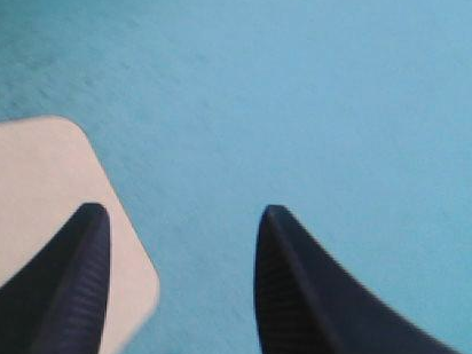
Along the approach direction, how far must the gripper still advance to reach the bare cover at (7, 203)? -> 14.7 centimeters
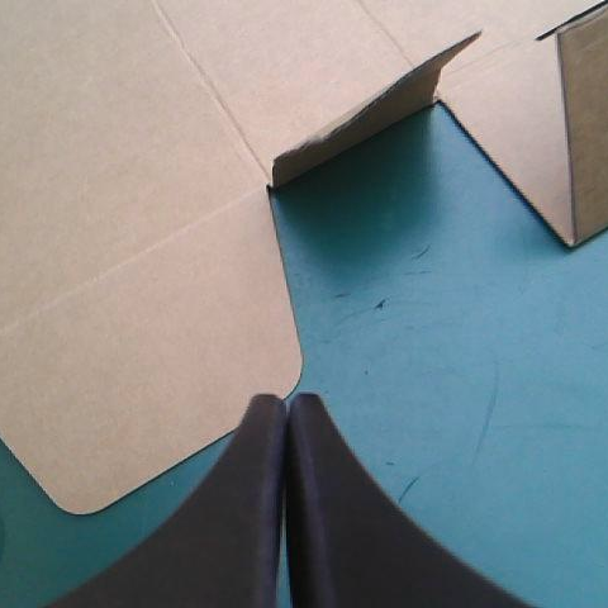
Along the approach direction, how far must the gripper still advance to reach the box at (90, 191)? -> 22.4 centimeters
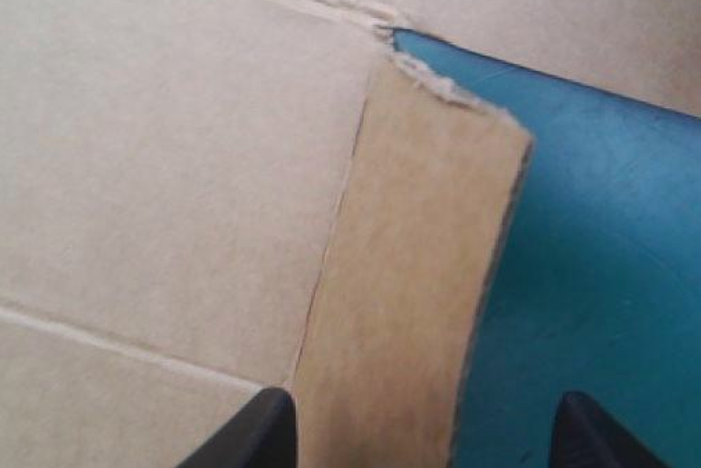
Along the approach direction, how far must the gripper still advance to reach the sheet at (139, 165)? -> 7.4 centimeters
